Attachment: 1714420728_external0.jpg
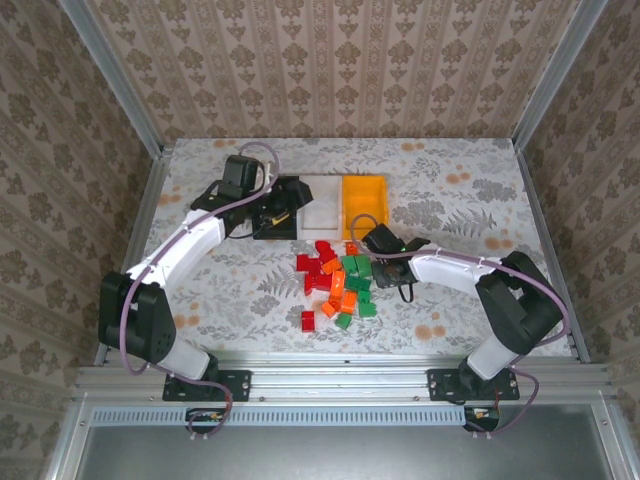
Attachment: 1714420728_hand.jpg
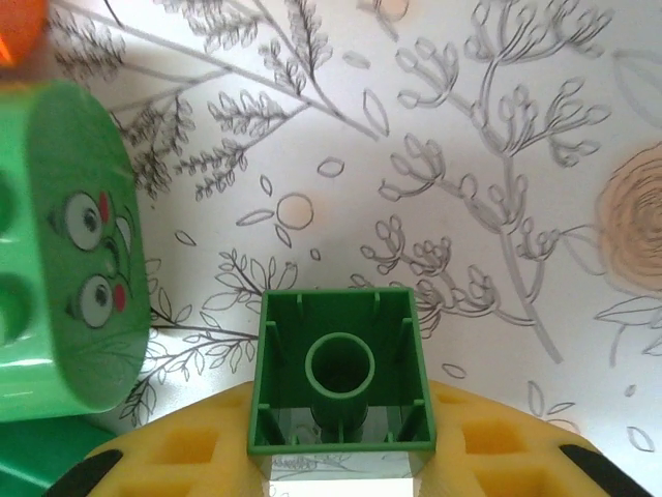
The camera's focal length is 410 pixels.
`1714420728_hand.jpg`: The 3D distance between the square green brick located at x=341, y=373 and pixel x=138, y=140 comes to 73 millimetres.
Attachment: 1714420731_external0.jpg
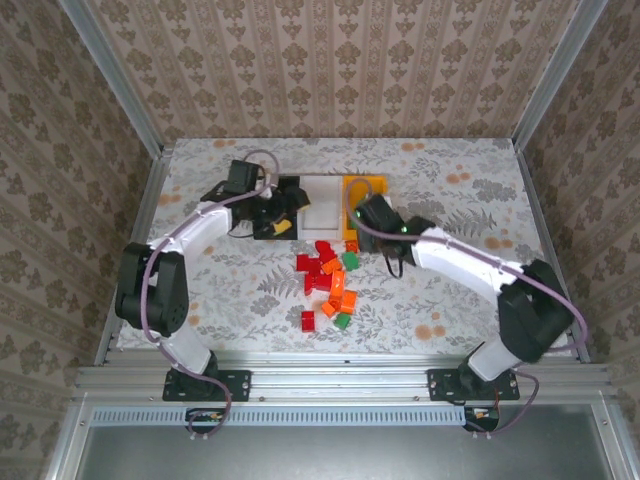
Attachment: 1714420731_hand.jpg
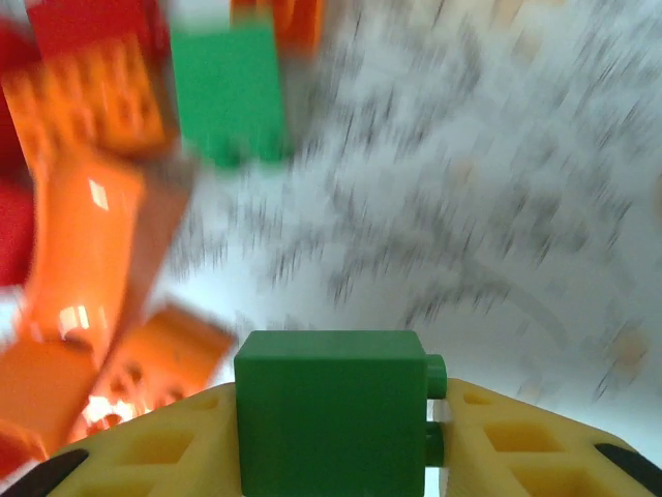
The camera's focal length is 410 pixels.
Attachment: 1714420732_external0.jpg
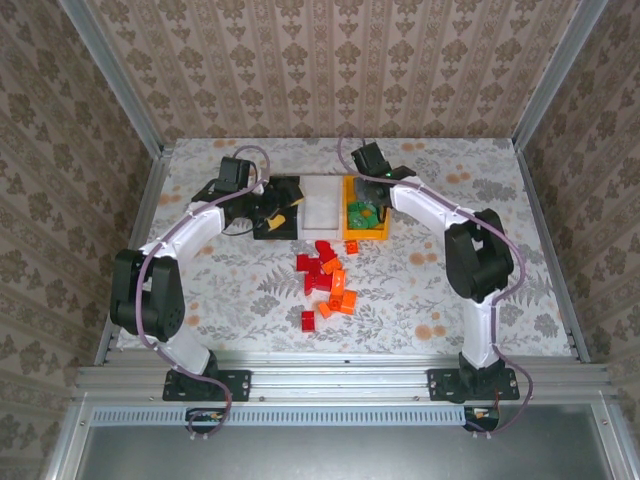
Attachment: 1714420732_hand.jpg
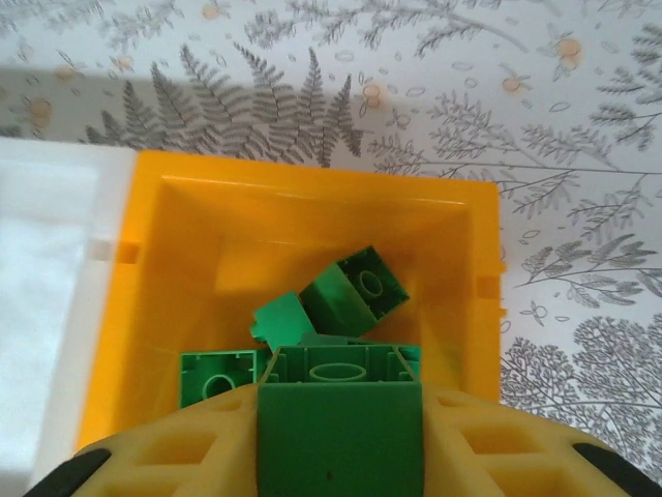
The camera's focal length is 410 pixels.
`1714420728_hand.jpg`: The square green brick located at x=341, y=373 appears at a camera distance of 92 millimetres.
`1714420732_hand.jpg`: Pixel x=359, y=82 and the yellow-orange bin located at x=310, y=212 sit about 116 millimetres from each other.
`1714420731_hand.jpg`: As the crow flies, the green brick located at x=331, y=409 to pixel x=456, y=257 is 91 millimetres.
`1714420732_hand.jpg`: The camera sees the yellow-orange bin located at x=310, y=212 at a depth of 145 millimetres.
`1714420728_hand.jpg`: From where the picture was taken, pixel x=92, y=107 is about 81 millimetres away.
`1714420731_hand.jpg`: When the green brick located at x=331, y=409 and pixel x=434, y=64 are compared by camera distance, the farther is pixel x=434, y=64.
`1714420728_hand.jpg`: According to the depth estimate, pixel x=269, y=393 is 80 millimetres from the camera.
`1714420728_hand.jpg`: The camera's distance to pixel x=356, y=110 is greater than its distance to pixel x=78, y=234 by 26 millimetres.
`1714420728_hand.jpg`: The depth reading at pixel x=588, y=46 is 99 millimetres.
